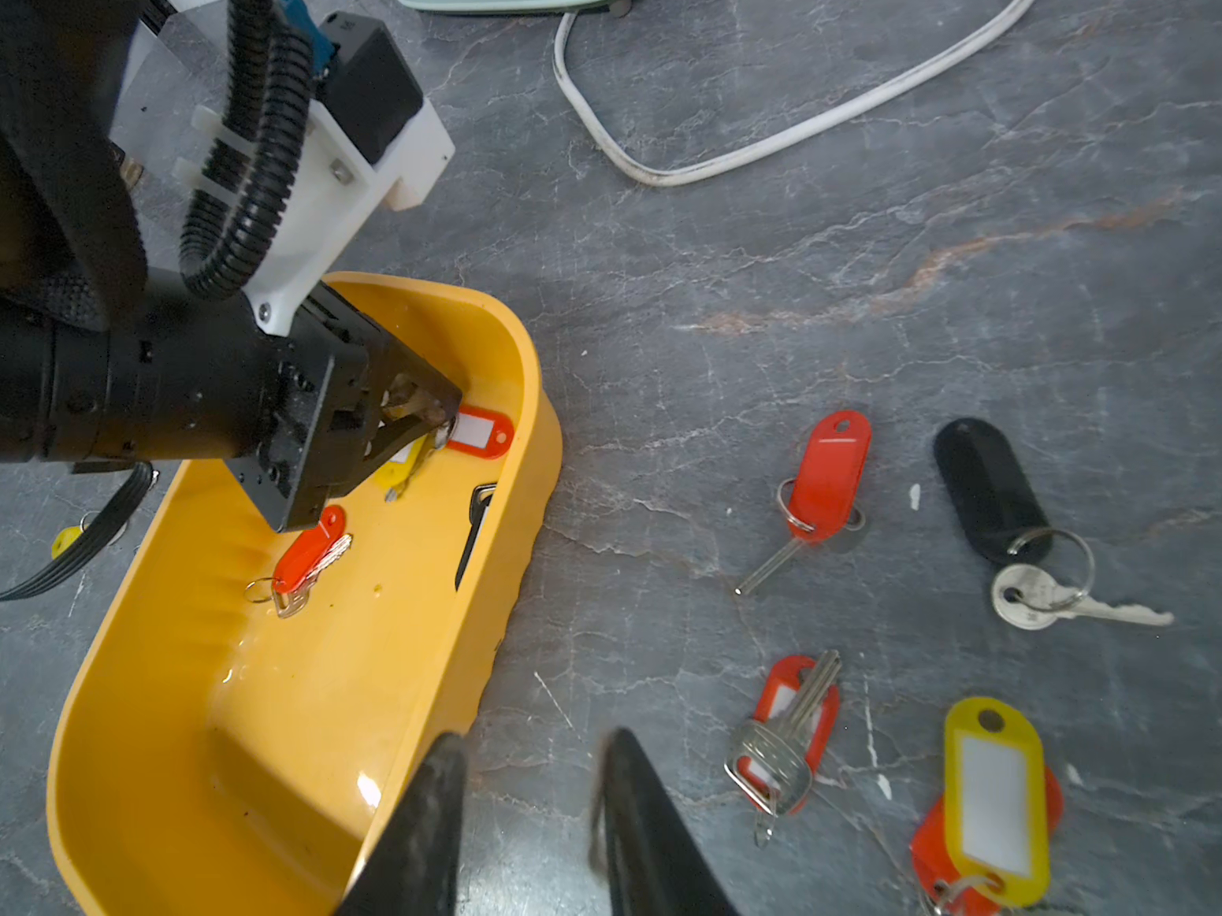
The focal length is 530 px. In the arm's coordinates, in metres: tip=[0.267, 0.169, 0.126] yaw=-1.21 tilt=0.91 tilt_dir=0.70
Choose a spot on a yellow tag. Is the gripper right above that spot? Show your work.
Yellow tag: pixel (997, 789)
Spot straight below the gripper: (659, 704)
Error right in the image ≈ 0.096 m
Error up in the image ≈ -0.018 m
Image right, in the arm's axes = (cos(yaw), sin(yaw)) = (cos(-1.21), sin(-1.21)) = (0.353, -0.936)
Image up, in the arm's axes = (-sin(yaw), cos(yaw)) = (0.936, 0.353)
Move = error right · image right + error up · image up = 0.096 · (0.353, -0.936) + (-0.018) · (0.936, 0.353) = (0.017, -0.096) m
Goal = tip + move = (0.267, 0.169) + (0.017, -0.096) = (0.284, 0.073) m
Length of the move = √(0.017² + (-0.096)²) = 0.097 m
Lined up (within 0.02 m)? 0.097 ≥ 0.02, so no
